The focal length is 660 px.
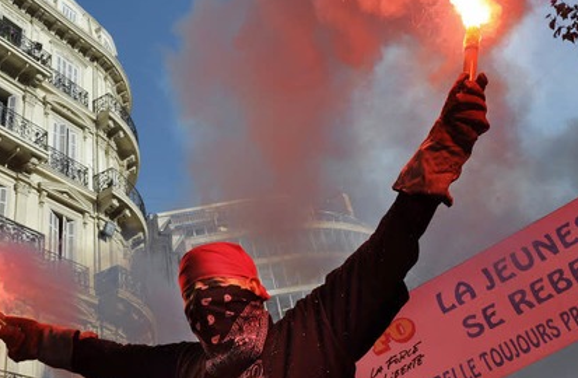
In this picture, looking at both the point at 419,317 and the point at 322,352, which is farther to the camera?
the point at 419,317

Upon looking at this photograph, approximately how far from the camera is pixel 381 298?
2204 mm

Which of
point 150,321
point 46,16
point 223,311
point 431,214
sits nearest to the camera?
point 431,214

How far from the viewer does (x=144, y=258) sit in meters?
21.3

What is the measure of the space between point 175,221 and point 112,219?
937 centimetres

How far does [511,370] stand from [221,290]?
3603 millimetres

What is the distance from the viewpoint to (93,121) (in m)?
21.4

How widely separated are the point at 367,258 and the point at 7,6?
21.4 m

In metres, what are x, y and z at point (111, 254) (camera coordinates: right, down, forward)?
(-5.07, 1.87, 19.08)

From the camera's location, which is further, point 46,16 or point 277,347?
point 46,16

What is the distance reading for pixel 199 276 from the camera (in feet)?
8.87

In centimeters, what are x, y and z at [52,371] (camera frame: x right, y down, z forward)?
(-537, 416, 1514)

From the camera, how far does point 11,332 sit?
3165 mm

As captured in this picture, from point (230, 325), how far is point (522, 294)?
12.0ft

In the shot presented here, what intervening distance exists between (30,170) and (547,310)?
15.4 meters

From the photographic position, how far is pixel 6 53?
745 inches

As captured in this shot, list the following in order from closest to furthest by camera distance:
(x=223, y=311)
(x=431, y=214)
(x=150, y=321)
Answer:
1. (x=431, y=214)
2. (x=223, y=311)
3. (x=150, y=321)

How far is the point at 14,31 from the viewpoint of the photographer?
20.3 m

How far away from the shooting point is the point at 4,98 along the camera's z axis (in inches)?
755

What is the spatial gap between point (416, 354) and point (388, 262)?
3899 millimetres

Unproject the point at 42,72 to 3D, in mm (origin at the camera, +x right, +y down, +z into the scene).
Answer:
(-7122, -3376, 19623)

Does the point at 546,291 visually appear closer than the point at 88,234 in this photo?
Yes

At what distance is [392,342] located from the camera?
5.96 meters
